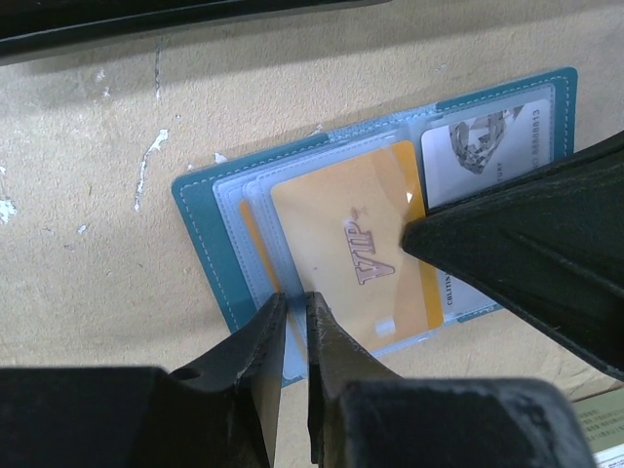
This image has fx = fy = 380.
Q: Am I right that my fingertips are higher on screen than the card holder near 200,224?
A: no
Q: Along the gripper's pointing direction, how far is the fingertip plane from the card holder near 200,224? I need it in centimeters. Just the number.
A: 1.6
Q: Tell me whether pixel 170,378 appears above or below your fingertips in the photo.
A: below
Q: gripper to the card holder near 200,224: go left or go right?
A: left
